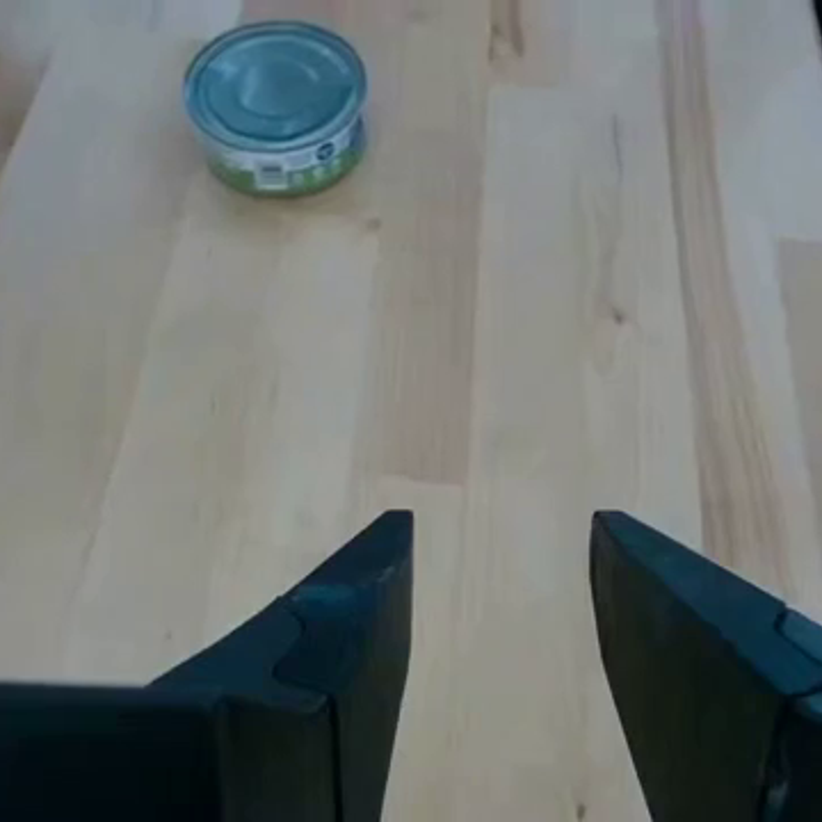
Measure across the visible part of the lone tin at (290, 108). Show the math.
Physical span ≈ 8.0 cm
Edges: (186, 108), (364, 108)
Apparent span = 364 - 186 = 178 px
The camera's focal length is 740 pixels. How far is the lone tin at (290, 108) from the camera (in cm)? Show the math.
Distance = focal length · physical span / apparent span = 740 · 8.0 / 178 = 33.3 cm
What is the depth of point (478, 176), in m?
0.362
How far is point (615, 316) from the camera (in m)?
0.330
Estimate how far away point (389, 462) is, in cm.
29.7
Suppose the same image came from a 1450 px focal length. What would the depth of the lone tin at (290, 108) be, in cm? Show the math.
Distance = focal length · physical span / apparent span = 1450 · 8.0 / 178 = 65.2 cm
